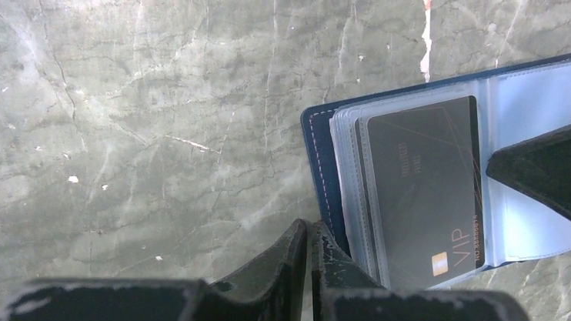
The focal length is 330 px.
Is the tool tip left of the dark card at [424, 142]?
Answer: yes
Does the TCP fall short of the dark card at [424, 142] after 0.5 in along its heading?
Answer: yes
